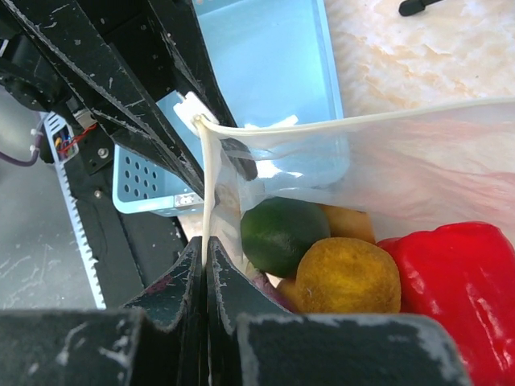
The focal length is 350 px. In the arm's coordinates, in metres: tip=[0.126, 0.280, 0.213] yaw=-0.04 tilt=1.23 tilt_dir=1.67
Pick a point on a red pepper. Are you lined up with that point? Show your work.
Red pepper: at (462, 277)
Spot straight below the gripper: (288, 283)
Gap right in the image ≈ 0.112 m
Gap up in the image ≈ -0.011 m
Image right, in the arm's axes = (cos(yaw), sin(yaw)) = (cos(-0.04), sin(-0.04)) = (0.999, -0.040)
Image up, in the arm's axes = (-sin(yaw), cos(yaw)) = (0.040, 0.999)
Move = gap right × image right + gap up × image up = 0.112 × (0.999, -0.040) + (-0.011) × (0.040, 0.999) = (0.111, -0.015) m
Goal = tip + move = (0.126, 0.280) + (0.111, -0.015) = (0.237, 0.265) m
Distance to move = √(0.111² + (-0.015)²) = 0.112 m
Lined up (within 0.02 m)? 0.112 ≥ 0.02, so no
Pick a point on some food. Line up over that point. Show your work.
Food: at (348, 277)
Spot straight below the gripper: (288, 283)
Gap right in the image ≈ 0.055 m
Gap up in the image ≈ -0.011 m
Image right, in the arm's axes = (cos(yaw), sin(yaw)) = (cos(-0.04), sin(-0.04)) = (0.999, -0.040)
Image up, in the arm's axes = (-sin(yaw), cos(yaw)) = (0.040, 0.999)
Move = gap right × image right + gap up × image up = 0.055 × (0.999, -0.040) + (-0.011) × (0.040, 0.999) = (0.055, -0.013) m
Goal = tip + move = (0.126, 0.280) + (0.055, -0.013) = (0.181, 0.267) m
Distance to move = √(0.055² + (-0.013)²) = 0.057 m
Lined up before moving (within 0.02 m)? 0.057 ≥ 0.02, so no
